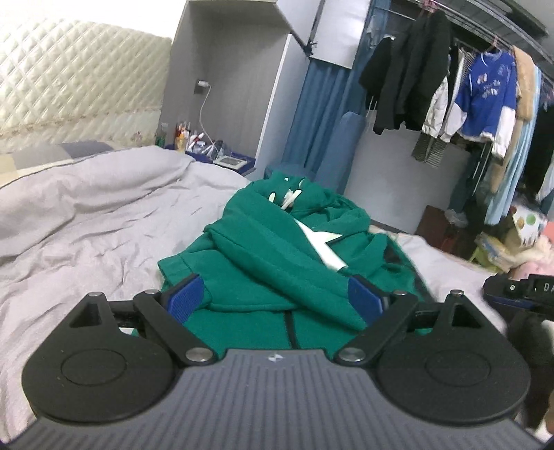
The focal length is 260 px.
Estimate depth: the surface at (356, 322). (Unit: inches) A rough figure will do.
14 in.
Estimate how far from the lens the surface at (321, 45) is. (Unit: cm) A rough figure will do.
Close to 174 cm.
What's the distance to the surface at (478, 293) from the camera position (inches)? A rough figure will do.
Approximately 21 in.
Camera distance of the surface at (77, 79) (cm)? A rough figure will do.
Approximately 56 cm.
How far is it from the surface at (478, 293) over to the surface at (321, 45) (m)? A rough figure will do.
I'd say 2.01 m.
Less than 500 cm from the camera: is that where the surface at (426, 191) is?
Yes
